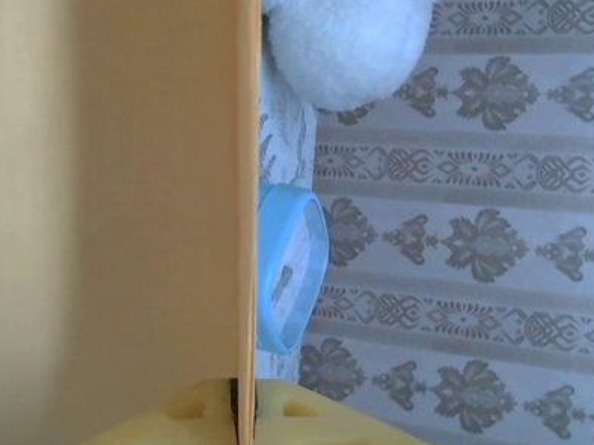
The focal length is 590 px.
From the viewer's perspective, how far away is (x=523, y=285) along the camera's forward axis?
0.562m

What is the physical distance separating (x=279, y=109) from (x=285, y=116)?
0.017 m

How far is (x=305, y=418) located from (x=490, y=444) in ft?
1.828

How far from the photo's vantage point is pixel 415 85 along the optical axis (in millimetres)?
576

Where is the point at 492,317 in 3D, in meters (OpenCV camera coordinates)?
(0.178, 0.087, 0.569)

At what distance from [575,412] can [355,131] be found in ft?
1.052

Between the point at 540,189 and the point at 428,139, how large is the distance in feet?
0.354

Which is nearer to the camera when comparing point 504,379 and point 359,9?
point 359,9

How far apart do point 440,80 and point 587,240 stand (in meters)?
0.193

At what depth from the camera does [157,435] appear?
7.2 centimetres

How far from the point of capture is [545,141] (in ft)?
1.810

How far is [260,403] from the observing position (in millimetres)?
82

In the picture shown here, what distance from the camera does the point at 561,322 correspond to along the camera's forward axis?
556 millimetres

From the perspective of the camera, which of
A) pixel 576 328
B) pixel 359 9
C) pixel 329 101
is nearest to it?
pixel 359 9

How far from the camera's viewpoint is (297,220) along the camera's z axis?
33.8 cm

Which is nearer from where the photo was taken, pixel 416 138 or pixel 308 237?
pixel 308 237

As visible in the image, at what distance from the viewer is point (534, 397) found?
22.21 inches

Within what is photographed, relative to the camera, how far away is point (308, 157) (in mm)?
540

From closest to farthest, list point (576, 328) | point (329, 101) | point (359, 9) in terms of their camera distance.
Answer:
point (359, 9), point (329, 101), point (576, 328)

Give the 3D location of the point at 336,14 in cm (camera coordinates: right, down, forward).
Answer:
(2.3, -12.0, 33.7)

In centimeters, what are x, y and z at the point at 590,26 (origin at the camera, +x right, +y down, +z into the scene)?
(25.9, -17.5, 53.8)

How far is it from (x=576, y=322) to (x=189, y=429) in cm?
54.7
